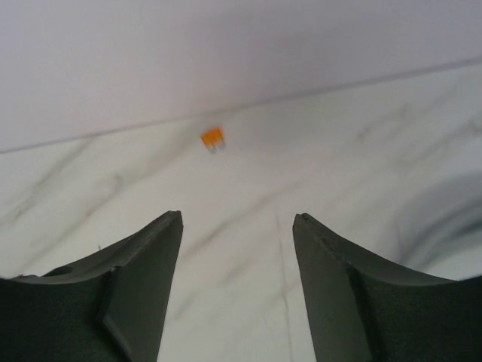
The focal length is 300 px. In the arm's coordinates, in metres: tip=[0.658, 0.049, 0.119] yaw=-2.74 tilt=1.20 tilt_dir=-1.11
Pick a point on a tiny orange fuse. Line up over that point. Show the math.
Tiny orange fuse: pixel (213, 137)
Going straight down, the gripper lands at: (254, 242)
Error right in the image ≈ -0.037 m
Error up in the image ≈ 0.096 m
Image right, in the arm's axes = (cos(yaw), sin(yaw)) = (cos(-2.74), sin(-2.74)) = (-0.920, -0.391)
Image up, in the arm's axes = (-sin(yaw), cos(yaw)) = (0.391, -0.920)
Move = error right × image right + error up × image up = -0.037 × (-0.920, -0.391) + 0.096 × (0.391, -0.920) = (0.072, -0.074) m
Target = tip + move = (0.658, 0.049) + (0.072, -0.074) = (0.730, -0.025) m
Distance to move = √(0.072² + (-0.074)²) = 0.103 m
Lined up before moving (within 0.02 m)? 0.103 ≥ 0.02, so no
